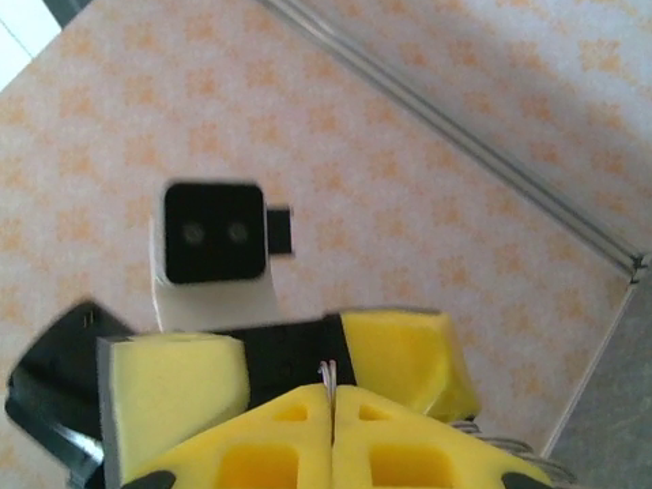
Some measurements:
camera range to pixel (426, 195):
33.1 inches.
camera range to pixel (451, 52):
28.3 inches.
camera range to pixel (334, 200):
32.3 inches.
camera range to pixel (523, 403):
32.0 inches.
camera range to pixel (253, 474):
2.9 inches.
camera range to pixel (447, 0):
25.1 inches.
